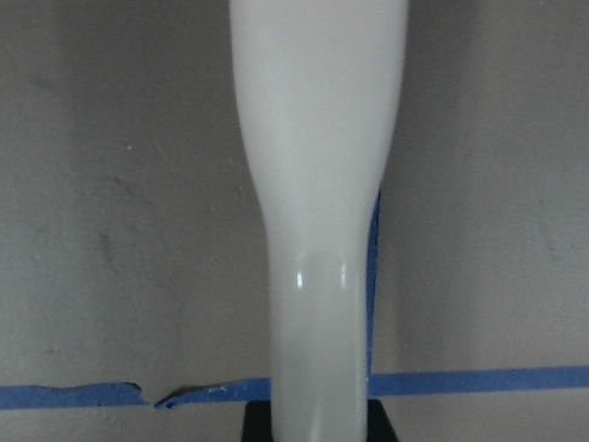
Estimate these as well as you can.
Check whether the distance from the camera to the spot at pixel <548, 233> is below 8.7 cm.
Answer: Nope.
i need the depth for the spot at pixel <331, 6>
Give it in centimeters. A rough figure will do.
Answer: About 12 cm.
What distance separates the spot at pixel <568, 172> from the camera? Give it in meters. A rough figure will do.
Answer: About 0.20 m.
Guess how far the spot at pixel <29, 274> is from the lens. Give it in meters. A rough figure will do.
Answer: About 0.19 m.
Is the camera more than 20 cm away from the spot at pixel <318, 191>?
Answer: Nope.
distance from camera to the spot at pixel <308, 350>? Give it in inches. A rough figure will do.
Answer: About 5 in.
